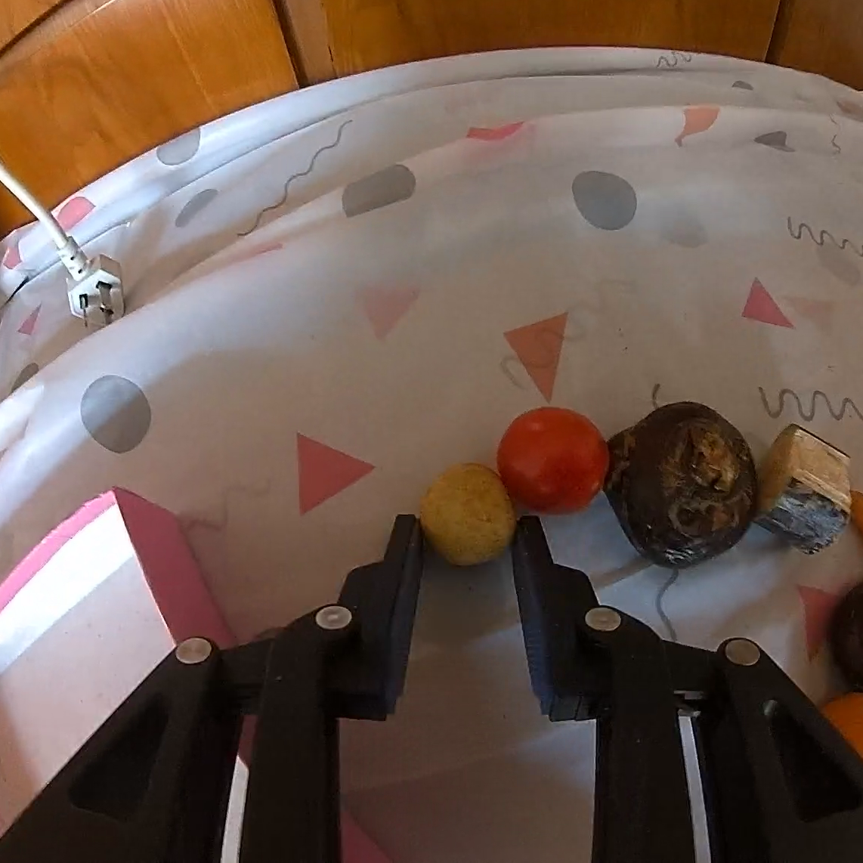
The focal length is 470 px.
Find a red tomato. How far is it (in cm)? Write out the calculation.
Position in the image: (550, 455)
Edge pixels: (497, 460), (608, 460)
Apparent size = 608 - 497 = 111 px
True size ~ 3.0 cm
Depth = focal length * true size / apparent size = 470 * 3.0 / 111 = 12.7 cm
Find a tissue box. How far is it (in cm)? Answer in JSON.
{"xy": [109, 592], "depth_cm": 11.5}
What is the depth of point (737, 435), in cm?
11.8
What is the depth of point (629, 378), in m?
0.15
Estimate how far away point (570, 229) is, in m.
0.18
